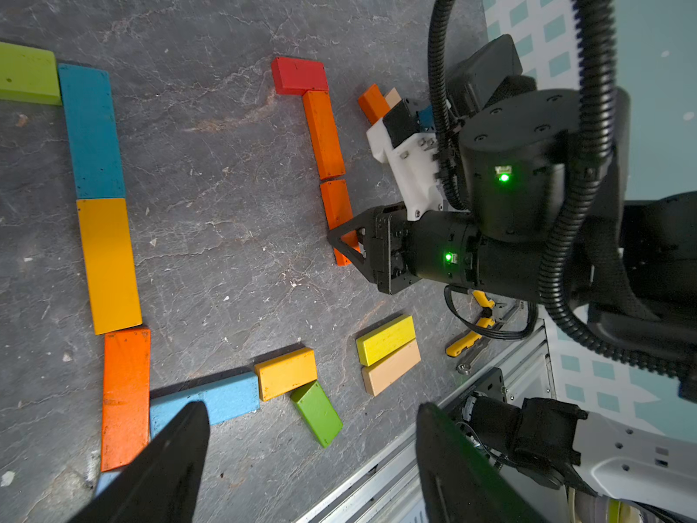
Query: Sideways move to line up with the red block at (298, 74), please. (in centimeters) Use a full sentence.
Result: Measured left/right from the fingertips, the red block at (298, 74) sits 1.2 centimeters to the left.
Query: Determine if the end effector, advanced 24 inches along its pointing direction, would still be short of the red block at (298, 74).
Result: No
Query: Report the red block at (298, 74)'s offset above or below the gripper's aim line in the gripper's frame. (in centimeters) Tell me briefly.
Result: Move 10.7 centimeters up.
